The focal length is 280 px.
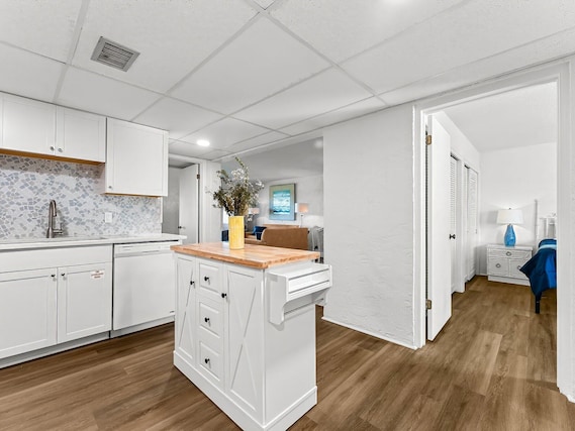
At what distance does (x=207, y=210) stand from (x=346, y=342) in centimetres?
324

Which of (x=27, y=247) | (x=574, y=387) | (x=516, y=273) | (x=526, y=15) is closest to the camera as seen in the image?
(x=526, y=15)

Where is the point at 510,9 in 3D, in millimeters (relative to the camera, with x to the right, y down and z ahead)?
(1126, -1040, 1421)

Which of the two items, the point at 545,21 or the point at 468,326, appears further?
the point at 468,326

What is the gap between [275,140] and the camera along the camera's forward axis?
12.5 feet

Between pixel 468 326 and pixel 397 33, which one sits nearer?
pixel 397 33

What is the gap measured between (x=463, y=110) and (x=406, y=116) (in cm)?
126

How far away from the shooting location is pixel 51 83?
2.15 meters

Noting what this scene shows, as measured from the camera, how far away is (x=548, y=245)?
401 cm

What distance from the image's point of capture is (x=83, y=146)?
8.98 feet

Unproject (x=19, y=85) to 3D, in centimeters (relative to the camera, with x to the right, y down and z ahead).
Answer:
(-214, -104, 218)

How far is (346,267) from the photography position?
3042 millimetres

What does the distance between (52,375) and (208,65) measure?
2.58 metres

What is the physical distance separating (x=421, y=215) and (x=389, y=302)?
2.90ft

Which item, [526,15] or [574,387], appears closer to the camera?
[526,15]

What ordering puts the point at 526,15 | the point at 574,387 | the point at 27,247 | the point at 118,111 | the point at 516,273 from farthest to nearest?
the point at 516,273 > the point at 118,111 > the point at 27,247 > the point at 574,387 > the point at 526,15

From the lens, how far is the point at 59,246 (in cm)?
236

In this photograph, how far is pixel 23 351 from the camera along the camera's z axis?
7.20 ft

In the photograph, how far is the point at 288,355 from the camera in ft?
5.30

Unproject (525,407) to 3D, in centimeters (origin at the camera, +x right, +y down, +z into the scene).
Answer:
(151, 122, 179)

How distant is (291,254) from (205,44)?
54.5 inches

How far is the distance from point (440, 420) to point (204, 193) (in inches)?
168

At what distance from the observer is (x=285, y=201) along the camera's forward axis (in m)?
9.19
